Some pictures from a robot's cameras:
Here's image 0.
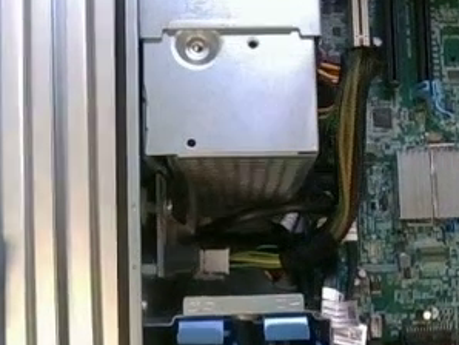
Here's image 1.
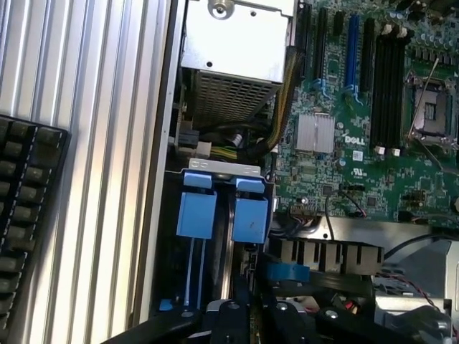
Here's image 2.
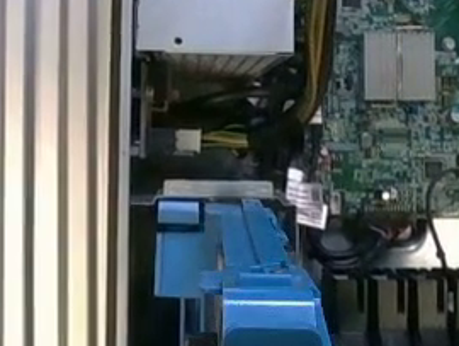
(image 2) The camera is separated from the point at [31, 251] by 426 mm.
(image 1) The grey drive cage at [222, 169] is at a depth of 171 mm.
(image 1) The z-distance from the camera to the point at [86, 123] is 310 mm.
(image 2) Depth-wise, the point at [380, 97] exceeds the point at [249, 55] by 134 mm.
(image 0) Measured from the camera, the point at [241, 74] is 224 mm away.
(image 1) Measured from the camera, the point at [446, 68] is 356 mm away.
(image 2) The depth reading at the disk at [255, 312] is 115 mm.
